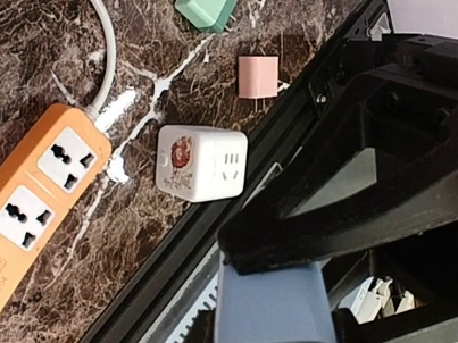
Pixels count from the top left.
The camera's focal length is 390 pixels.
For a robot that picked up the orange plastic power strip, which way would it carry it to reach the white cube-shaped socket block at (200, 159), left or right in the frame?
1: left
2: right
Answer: 2
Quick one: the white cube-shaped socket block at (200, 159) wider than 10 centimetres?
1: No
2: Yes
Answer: 1
